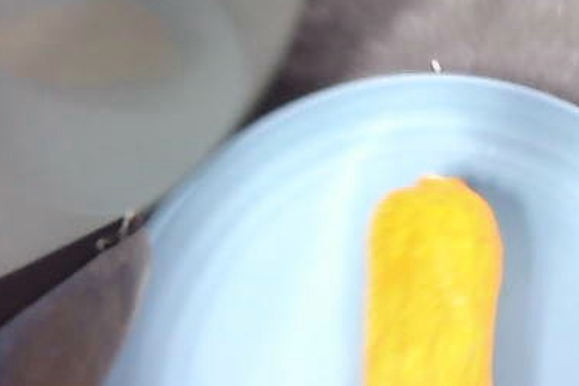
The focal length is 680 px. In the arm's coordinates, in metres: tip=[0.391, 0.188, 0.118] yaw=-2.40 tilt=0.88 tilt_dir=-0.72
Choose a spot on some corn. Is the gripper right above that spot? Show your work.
Corn: at (432, 301)
Going straight down, the gripper lands at: (420, 307)
Offset right in the image ≈ 0.004 m
Offset up in the image ≈ 0.001 m
Image right, in the arm's axes = (cos(yaw), sin(yaw)) = (cos(-2.40), sin(-2.40)) = (-0.737, -0.675)
Image up, in the arm's axes = (-sin(yaw), cos(yaw)) = (0.675, -0.737)
Move = offset right × image right + offset up × image up = 0.004 × (-0.737, -0.675) + 0.001 × (0.675, -0.737) = (-0.002, -0.003) m
Goal = tip + move = (0.391, 0.188) + (-0.002, -0.003) = (0.389, 0.185) m
Length of the move = √((-0.002)² + (-0.003)²) = 0.004 m
Lined up (within 0.02 m)? 0.004 < 0.02, so yes
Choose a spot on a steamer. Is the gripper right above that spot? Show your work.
Steamer: at (122, 41)
Going straight down, the gripper lands at: (420, 307)
Offset right in the image ≈ -0.070 m
Offset up in the image ≈ 0.055 m
Image right, in the arm's axes = (cos(yaw), sin(yaw)) = (cos(-2.40), sin(-2.40)) = (-0.737, -0.675)
Image up, in the arm's axes = (-sin(yaw), cos(yaw)) = (0.675, -0.737)
Move = offset right × image right + offset up × image up = -0.070 × (-0.737, -0.675) + 0.055 × (0.675, -0.737) = (0.089, 0.007) m
Goal = tip + move = (0.391, 0.188) + (0.089, 0.007) = (0.480, 0.195) m
Length of the move = √(0.089² + 0.007²) = 0.089 m
Lined up (within 0.02 m)? 0.089 ≥ 0.02, so no
